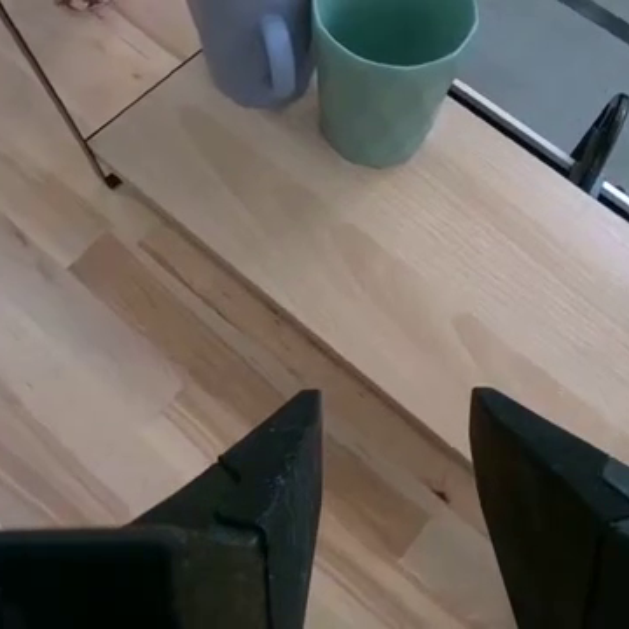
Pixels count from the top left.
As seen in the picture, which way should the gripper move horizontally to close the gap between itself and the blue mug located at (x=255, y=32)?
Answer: left
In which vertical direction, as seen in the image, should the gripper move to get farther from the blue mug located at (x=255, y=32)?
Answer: down
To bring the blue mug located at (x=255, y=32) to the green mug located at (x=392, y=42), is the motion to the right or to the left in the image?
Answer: right
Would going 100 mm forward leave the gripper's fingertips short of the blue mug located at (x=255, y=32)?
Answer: yes
